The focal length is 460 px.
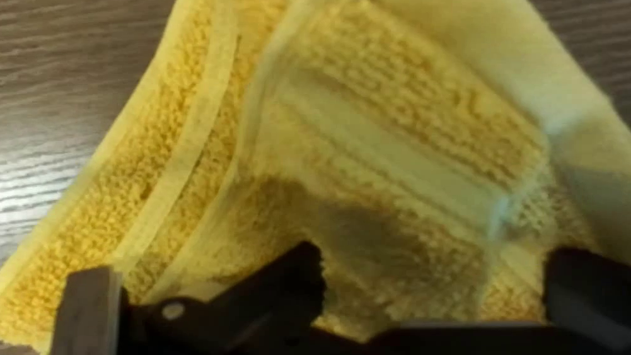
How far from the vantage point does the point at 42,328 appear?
0.146 metres

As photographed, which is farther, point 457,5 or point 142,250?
point 142,250

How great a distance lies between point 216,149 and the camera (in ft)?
0.437

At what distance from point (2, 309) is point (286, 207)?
0.093 meters

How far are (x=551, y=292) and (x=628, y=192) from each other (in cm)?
3.3

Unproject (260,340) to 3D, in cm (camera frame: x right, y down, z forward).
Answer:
(-1.0, 3.0, 8.6)

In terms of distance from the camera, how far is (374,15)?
4.59 inches

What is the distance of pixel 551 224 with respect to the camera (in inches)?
4.89

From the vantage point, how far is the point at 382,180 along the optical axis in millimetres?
125

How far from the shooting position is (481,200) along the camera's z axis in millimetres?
123

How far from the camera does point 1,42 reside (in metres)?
0.133

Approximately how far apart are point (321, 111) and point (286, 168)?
0.019 m

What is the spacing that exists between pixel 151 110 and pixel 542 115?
10.5cm

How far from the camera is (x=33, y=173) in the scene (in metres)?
0.146

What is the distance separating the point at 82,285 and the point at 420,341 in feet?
0.240

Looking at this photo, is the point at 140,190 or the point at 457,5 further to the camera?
the point at 140,190

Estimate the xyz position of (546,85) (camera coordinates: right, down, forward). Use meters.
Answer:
(0.059, -0.024, 0.115)

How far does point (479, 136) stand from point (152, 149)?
91 mm

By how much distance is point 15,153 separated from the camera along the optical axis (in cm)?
14.5

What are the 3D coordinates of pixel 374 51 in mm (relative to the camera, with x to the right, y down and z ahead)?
(15, -33, 118)
